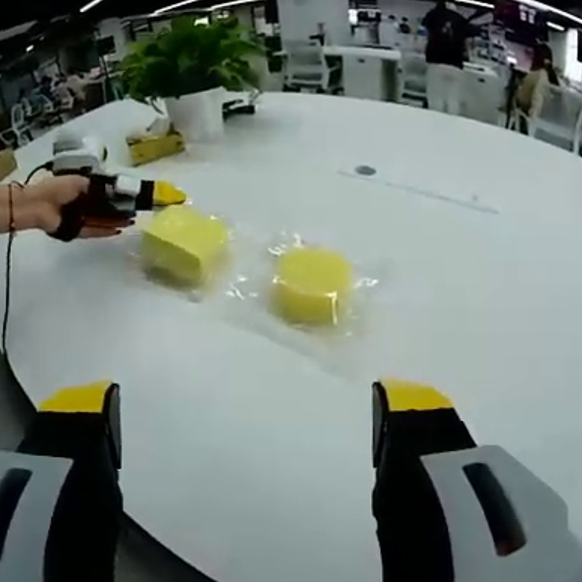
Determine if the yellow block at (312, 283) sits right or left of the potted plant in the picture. right
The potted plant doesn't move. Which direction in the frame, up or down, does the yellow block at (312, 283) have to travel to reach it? up
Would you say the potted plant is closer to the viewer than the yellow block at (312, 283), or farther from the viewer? farther
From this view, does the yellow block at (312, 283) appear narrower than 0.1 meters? yes
